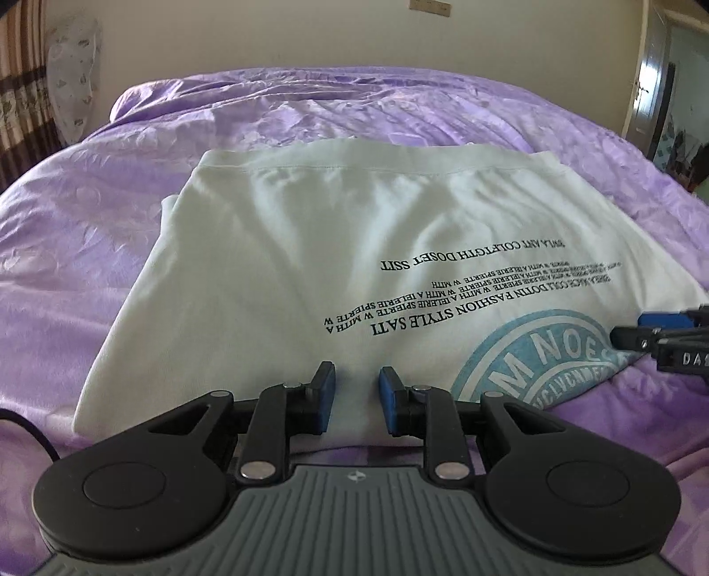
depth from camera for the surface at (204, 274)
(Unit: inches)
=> approx. 6.9 inches
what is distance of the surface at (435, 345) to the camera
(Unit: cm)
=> approx. 16.8 centimeters
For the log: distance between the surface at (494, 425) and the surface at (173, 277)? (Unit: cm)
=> approx. 16.8 centimeters
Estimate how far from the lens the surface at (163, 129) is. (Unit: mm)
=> approx. 360 millimeters
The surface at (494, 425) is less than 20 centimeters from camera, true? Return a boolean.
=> true
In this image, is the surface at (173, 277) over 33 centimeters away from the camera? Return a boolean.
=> false
